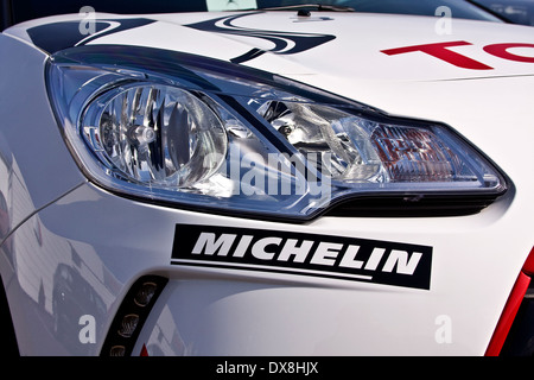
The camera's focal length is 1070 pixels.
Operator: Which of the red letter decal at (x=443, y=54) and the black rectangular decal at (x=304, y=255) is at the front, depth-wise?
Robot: Going with the black rectangular decal.
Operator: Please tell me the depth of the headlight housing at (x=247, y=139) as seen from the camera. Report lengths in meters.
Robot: Close to 1.333 m.
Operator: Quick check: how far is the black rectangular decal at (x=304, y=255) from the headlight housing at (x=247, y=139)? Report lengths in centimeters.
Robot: 17.3 cm or so.
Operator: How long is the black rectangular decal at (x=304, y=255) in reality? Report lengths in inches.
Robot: Roughly 12.0 in.
